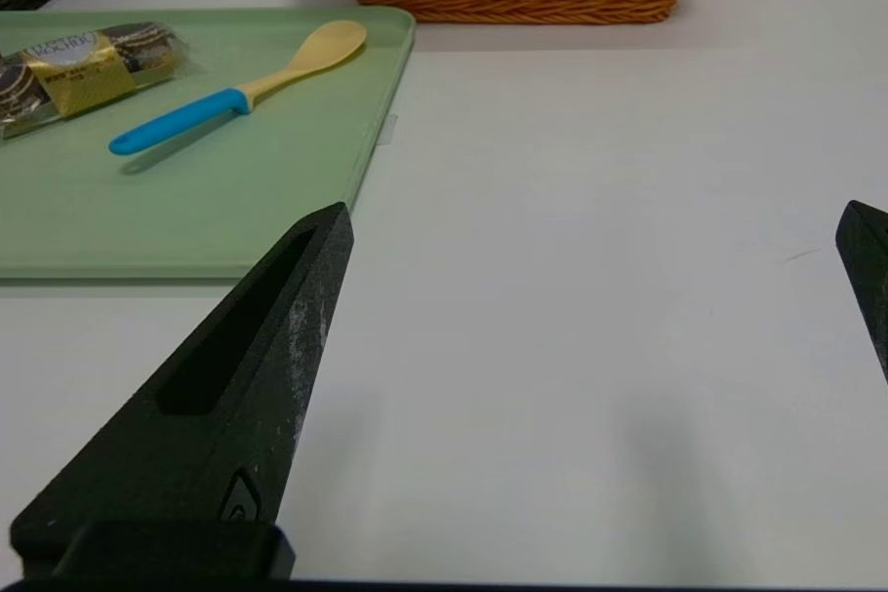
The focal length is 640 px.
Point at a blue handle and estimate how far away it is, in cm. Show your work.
Location: (170, 125)
Endpoints: (108, 146), (246, 97)
Span in pixels = √((246 - 108)² + (146 - 97)²) = 146 px
Physical span ≈ 7.3 cm
Depth = focal length · physical span / span in pixels = 640 · 7.3 / 146 = 32.0 cm
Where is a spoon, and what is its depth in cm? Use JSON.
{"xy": [335, 39], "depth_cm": 41.8}
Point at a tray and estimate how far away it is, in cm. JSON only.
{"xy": [31, 208], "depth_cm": 29.9}
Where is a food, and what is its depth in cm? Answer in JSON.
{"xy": [70, 73], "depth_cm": 34.9}
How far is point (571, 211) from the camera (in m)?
0.29
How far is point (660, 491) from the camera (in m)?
0.19
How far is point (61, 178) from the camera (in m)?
0.32
